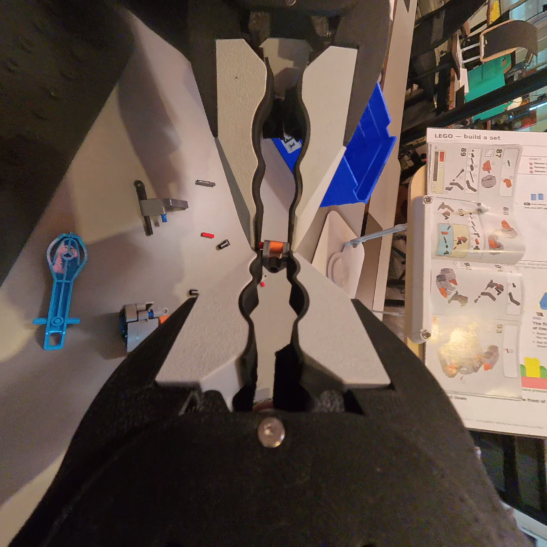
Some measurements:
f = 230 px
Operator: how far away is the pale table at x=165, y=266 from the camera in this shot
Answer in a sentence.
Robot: I'd estimate 25.8 centimeters.
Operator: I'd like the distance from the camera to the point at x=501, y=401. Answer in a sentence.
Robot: The point at x=501, y=401 sits about 30.8 centimeters away.
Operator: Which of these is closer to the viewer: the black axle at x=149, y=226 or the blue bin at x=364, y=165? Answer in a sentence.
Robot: It's the black axle.
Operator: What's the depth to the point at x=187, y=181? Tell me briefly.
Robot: 27.8 centimeters.
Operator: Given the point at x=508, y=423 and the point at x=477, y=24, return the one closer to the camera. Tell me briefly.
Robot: Should be the point at x=508, y=423.
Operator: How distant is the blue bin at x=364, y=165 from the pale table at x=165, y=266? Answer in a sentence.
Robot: It comes to 40.6 centimeters.
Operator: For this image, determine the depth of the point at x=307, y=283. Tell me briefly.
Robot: About 10.2 centimeters.
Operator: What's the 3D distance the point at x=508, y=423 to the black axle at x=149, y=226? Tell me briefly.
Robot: Somewhere around 51.2 centimeters.
